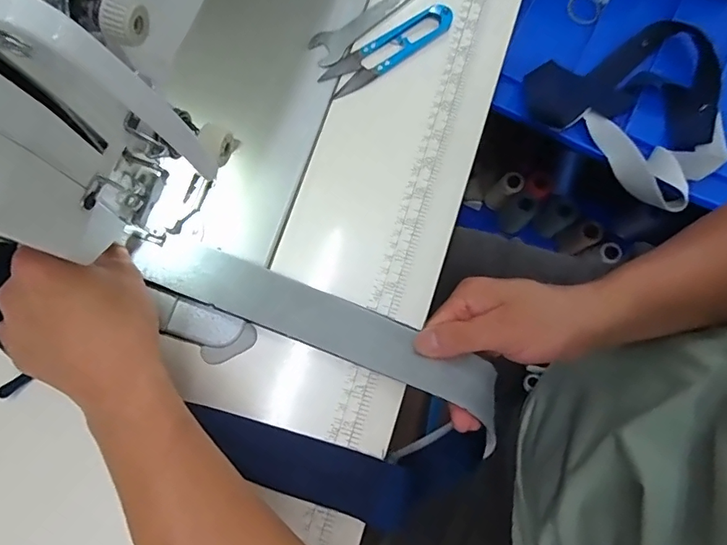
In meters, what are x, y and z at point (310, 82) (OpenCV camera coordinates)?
(-0.042, -0.152, 0.370)

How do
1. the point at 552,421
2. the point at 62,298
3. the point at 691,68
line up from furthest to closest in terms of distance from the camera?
the point at 691,68 > the point at 552,421 > the point at 62,298

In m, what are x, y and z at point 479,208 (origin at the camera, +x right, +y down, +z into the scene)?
(0.275, -0.153, 1.116)

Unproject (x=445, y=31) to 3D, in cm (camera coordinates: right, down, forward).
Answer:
(6.7, -19.8, 38.5)

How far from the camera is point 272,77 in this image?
14.90 inches

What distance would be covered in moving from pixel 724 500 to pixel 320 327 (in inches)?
9.75

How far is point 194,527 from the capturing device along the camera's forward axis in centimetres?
22.0

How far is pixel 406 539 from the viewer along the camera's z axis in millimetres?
457

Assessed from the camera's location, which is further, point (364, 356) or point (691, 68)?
point (691, 68)

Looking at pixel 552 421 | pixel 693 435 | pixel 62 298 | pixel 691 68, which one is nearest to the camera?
pixel 62 298

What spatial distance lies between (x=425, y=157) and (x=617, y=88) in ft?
1.491

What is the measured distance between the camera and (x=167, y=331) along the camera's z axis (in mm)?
330

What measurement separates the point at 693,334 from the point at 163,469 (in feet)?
1.180

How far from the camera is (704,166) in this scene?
64.6cm

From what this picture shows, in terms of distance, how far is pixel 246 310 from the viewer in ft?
1.085

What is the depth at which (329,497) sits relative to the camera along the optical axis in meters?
0.306

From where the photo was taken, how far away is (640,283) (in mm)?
320

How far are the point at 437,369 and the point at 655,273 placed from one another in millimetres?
163

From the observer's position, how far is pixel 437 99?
1.225 feet

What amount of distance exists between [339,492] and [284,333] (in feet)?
0.364

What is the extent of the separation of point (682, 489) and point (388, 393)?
7.25 inches

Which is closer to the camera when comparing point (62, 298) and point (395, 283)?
point (62, 298)
